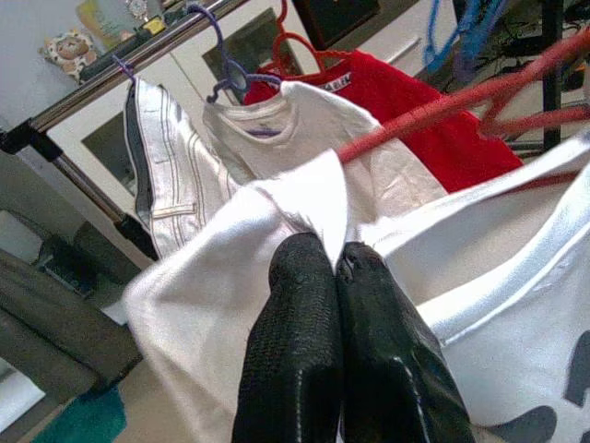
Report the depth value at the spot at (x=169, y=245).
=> approximately 41.5 cm
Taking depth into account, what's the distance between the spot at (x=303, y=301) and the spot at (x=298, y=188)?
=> approximately 4.3 cm
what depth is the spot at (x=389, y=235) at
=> approximately 10.5 cm
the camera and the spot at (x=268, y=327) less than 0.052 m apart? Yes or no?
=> no
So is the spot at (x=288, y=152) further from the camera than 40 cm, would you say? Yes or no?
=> yes
